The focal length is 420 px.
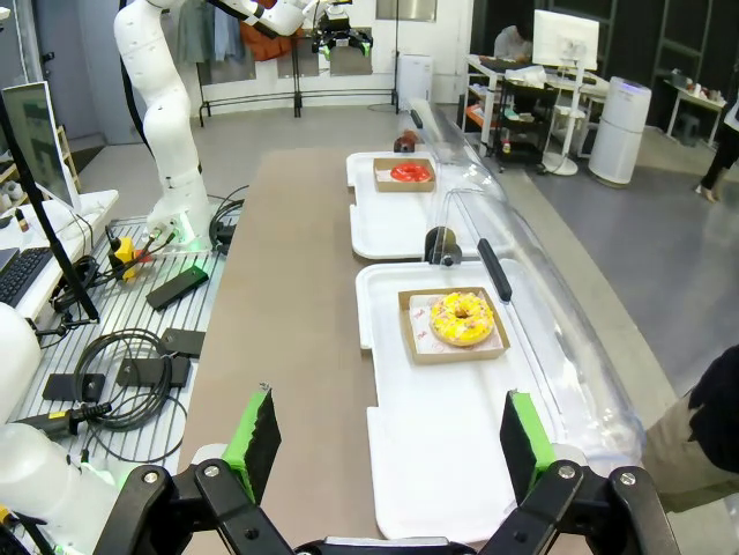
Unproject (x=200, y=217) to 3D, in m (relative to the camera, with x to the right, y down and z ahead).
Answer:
(-0.445, -0.184, 1.023)

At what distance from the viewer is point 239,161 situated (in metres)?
2.95

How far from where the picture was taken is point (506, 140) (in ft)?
10.06

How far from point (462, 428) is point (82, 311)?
820 mm

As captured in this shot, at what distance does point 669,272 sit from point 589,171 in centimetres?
134.1

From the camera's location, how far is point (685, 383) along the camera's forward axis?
1.53 metres

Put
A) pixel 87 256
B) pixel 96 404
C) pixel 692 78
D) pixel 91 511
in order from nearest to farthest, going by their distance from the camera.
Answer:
pixel 91 511, pixel 96 404, pixel 87 256, pixel 692 78

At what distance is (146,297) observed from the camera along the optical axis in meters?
0.87

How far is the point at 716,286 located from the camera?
205.5 centimetres

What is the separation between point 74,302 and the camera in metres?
0.84

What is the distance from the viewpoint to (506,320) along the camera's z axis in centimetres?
62.4

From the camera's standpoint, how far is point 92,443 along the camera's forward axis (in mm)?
591

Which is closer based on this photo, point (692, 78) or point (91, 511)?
point (91, 511)

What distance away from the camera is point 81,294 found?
67.1cm

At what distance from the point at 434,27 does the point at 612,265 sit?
2.77 meters

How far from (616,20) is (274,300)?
14.750 ft

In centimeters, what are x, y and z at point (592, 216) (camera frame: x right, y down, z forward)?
(153.8, -49.4, 258.5)

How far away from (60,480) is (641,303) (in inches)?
95.97

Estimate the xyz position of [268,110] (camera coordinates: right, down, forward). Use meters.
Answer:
(-1.021, -1.779, 3.849)

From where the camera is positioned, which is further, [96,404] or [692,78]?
[692,78]

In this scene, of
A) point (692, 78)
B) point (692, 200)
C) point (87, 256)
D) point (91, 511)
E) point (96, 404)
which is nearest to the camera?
point (91, 511)

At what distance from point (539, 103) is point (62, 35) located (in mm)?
4573
